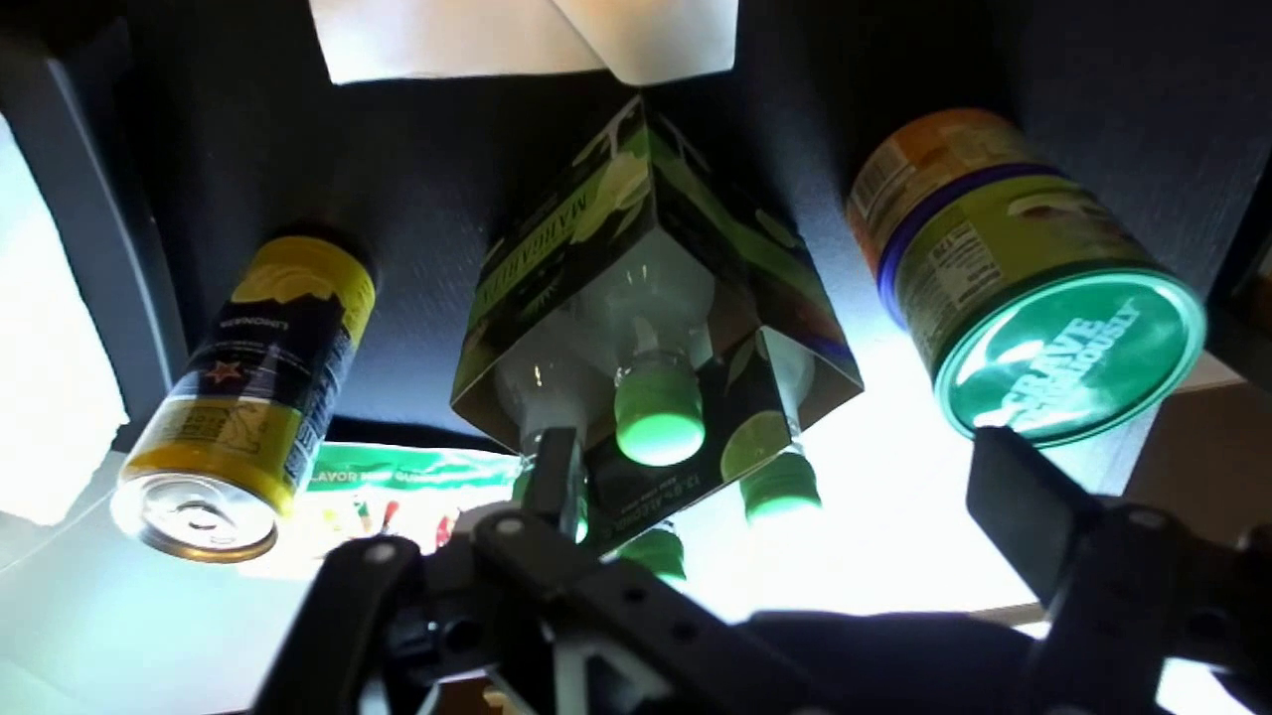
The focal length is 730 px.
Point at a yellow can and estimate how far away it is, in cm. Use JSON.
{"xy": [219, 465], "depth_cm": 24.5}
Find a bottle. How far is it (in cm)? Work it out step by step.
Pixel: (647, 299)
Edges: (634, 245), (691, 455)
Apparent size = sqrt((691 - 634)**2 + (455 - 245)**2) = 218 px
Physical size ~ 7.0 cm
Depth = focal length * physical size / apparent size = 730 * 7.0 / 218 = 23.4 cm
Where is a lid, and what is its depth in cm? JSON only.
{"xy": [1084, 351], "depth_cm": 24.7}
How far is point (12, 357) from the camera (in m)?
0.278
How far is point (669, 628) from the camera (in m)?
0.085
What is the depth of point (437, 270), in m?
0.360
